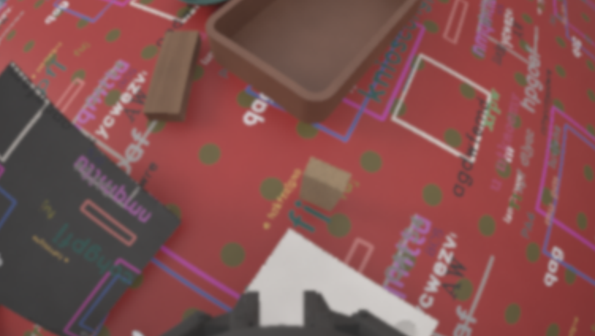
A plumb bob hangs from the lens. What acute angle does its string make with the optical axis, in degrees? 19°
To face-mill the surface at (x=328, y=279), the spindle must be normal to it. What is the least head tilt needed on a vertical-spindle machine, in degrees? 0°
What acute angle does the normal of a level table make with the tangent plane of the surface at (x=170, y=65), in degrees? 90°
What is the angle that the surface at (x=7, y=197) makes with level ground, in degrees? 49°
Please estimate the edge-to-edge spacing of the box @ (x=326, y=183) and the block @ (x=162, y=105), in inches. 4.1 in
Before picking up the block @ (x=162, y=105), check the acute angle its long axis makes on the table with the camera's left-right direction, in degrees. 87°
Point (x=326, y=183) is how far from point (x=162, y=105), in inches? 5.6 in
